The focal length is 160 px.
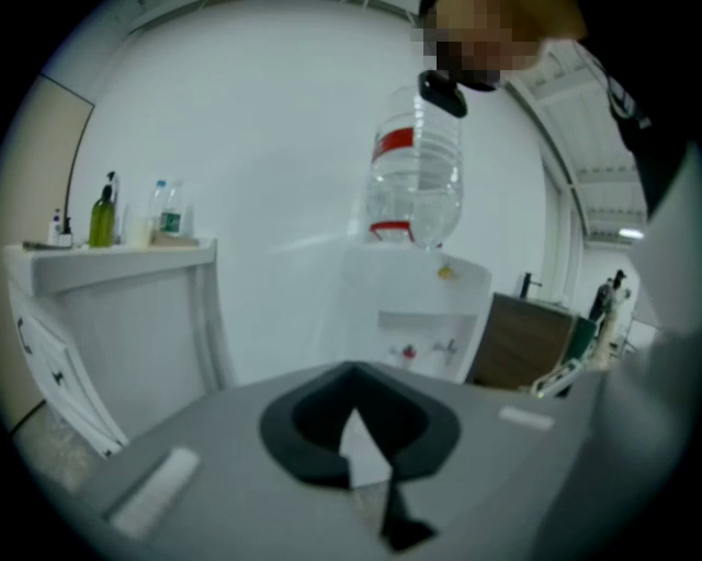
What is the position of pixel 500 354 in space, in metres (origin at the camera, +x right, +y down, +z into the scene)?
(0.882, 0.444, 0.747)

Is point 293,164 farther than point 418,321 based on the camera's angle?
Yes

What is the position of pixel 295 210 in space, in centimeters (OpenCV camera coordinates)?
(-19.2, -23.3, 51.1)

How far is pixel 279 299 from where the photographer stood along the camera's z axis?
0.54 metres

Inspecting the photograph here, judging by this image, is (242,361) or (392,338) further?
(242,361)

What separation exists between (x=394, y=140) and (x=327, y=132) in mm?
351

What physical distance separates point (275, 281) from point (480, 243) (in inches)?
39.47

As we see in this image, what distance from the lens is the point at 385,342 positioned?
0.990ft

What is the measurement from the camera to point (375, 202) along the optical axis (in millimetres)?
363

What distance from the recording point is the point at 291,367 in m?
0.59

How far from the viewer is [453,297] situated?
0.922 ft

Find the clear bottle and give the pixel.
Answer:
(416, 180)

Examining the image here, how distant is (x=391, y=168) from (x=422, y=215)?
0.12 m

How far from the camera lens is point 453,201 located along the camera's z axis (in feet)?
1.06

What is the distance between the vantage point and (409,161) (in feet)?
0.95

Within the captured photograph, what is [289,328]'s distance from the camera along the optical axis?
568 mm

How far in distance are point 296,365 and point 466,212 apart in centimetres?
104.9
